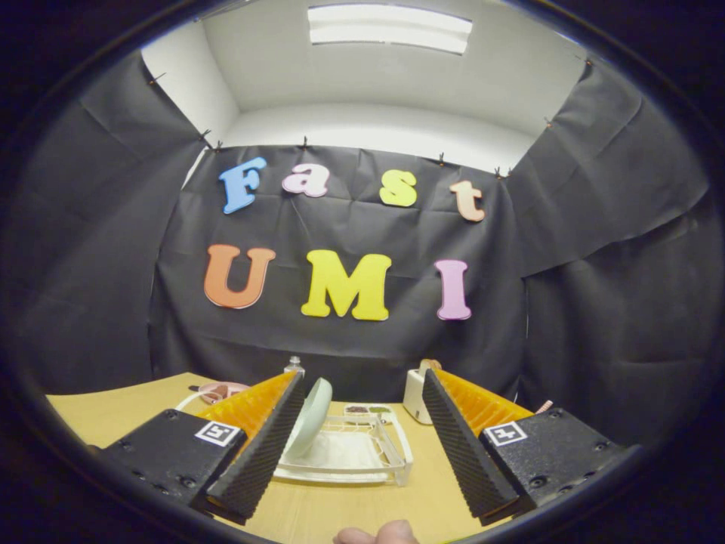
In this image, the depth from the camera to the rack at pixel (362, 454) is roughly 0.35 m.
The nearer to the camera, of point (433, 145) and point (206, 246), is point (206, 246).
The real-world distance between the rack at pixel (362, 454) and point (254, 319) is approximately 0.70 m.
